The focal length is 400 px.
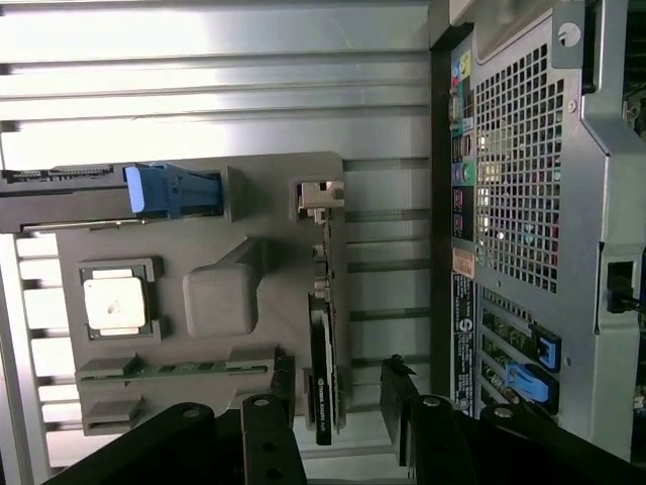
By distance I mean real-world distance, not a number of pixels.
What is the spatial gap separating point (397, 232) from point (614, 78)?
178mm

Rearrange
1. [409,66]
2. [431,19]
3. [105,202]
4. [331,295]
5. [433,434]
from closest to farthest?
1. [433,434]
2. [105,202]
3. [331,295]
4. [431,19]
5. [409,66]

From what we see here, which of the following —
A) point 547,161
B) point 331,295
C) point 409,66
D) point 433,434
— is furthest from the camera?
point 409,66

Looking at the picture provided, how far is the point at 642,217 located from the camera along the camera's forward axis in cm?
14.4

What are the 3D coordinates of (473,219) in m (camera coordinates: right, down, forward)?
(0.099, -0.018, 0.258)

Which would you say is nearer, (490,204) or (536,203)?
(536,203)

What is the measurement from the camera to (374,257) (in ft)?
1.036

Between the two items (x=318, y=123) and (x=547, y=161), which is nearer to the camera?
(x=547, y=161)

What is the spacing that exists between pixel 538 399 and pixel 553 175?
0.104 m

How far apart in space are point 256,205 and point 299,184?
0.052 m

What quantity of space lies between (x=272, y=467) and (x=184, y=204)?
0.469 ft

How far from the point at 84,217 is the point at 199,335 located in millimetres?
65

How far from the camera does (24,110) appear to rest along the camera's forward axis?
0.962ft

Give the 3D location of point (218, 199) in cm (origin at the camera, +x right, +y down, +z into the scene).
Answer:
(-6.8, -3.1, 26.1)

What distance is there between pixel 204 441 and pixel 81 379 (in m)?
0.249

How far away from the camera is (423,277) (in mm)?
319

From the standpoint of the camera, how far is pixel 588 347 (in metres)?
0.155

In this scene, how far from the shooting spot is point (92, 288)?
0.288 meters

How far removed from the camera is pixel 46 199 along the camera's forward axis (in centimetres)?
14.9

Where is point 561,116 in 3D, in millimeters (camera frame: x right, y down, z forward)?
(103, -56, 169)

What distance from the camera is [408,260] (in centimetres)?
31.7

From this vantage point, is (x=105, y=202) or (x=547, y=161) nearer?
(x=105, y=202)

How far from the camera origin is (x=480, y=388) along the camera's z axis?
0.311 meters
